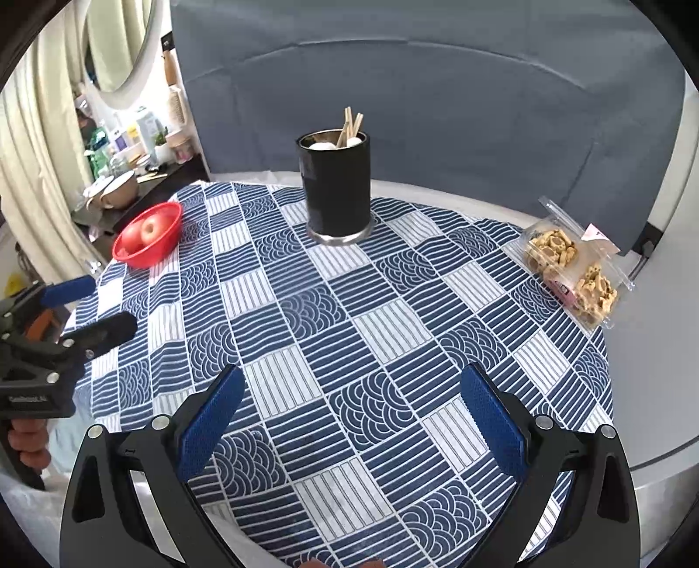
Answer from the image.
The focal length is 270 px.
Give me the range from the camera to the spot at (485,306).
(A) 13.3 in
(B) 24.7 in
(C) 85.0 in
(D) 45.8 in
A
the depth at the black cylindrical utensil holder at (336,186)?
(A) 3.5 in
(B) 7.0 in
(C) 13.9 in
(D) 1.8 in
C
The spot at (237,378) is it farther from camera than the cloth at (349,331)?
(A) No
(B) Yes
A
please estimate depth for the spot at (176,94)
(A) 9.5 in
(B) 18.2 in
B
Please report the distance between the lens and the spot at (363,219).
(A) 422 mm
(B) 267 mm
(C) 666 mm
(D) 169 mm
A
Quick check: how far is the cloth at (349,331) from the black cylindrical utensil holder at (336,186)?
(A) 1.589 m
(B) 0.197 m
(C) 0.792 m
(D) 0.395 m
B
